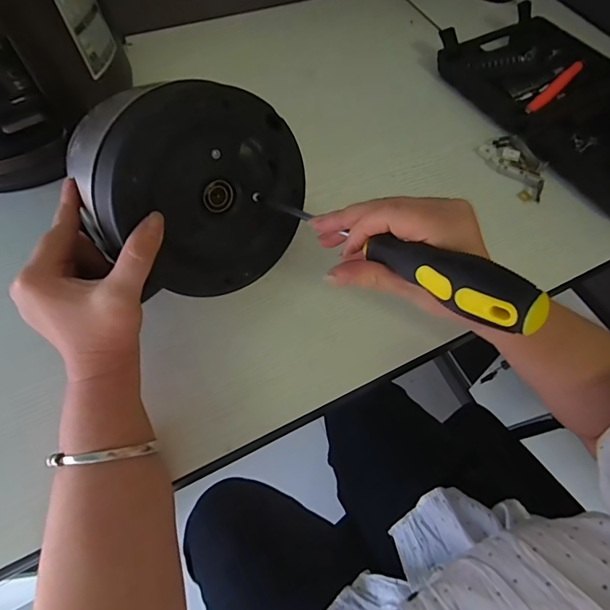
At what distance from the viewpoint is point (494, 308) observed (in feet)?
0.623

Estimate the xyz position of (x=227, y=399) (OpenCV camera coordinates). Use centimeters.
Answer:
(-6.1, 7.4, 36.4)

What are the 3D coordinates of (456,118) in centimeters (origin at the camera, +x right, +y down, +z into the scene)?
(19.3, -23.9, 50.4)

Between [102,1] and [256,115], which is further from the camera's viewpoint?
[102,1]

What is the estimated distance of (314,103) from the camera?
1.750 ft

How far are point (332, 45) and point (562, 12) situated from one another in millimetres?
416

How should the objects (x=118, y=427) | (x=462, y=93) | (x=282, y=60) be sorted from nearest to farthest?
1. (x=118, y=427)
2. (x=462, y=93)
3. (x=282, y=60)

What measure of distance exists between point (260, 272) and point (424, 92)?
367 mm

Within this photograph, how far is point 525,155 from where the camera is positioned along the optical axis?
0.465m

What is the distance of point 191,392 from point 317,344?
0.360 ft

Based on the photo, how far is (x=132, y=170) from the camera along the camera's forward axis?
26.4cm

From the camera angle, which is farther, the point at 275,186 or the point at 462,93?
the point at 462,93

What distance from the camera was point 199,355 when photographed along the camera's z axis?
0.384 metres

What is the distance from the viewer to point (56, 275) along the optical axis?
280 millimetres

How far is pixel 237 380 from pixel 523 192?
0.360 metres

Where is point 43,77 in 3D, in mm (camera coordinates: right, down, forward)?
(-233, -206, 393)

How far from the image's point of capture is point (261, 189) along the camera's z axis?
333 mm

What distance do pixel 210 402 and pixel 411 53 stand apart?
0.547 metres

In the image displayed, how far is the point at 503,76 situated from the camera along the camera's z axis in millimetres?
515

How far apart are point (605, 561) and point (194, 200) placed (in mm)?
333

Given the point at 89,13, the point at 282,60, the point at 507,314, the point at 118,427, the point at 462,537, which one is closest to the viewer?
the point at 507,314

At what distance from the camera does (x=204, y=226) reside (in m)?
0.316

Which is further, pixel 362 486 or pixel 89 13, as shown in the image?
pixel 362 486
